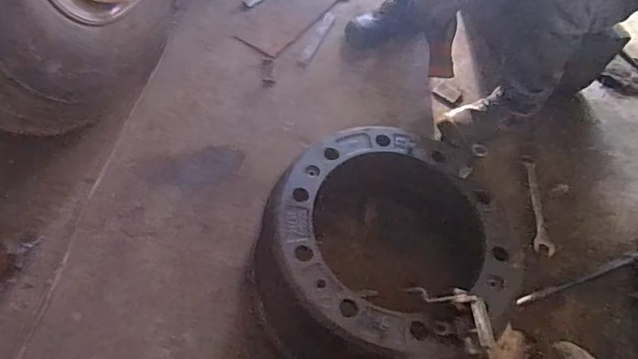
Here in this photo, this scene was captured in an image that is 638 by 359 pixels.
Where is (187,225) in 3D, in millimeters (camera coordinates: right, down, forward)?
(-290, 100, 1022)

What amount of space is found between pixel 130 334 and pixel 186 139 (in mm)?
460

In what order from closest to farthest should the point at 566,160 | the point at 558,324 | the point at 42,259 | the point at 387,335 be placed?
the point at 387,335, the point at 42,259, the point at 558,324, the point at 566,160

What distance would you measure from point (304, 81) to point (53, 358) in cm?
85.4

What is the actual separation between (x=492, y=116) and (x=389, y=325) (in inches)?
26.70

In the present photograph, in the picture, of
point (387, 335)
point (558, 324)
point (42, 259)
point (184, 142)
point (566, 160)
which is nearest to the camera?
point (387, 335)

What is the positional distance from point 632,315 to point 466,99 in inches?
24.71

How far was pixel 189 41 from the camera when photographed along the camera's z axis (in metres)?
1.284

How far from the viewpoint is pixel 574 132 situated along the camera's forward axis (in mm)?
1301

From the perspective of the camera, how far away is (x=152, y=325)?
2.967 ft

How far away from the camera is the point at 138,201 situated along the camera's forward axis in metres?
1.035

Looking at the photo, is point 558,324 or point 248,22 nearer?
point 558,324

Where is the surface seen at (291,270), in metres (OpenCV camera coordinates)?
(-0.045, 0.138, 0.737)

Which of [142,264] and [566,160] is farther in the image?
[566,160]

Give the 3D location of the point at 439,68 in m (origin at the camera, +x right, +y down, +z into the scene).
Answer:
(0.265, -0.250, 1.059)

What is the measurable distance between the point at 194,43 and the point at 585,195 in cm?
108.6

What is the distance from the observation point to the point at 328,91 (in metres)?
1.258

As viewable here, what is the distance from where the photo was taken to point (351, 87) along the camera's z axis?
1.258 metres

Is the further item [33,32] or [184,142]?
[184,142]

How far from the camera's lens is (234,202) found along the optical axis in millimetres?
1055

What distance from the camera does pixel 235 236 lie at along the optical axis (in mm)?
1004

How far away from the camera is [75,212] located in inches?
38.65

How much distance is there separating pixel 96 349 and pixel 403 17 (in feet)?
3.532
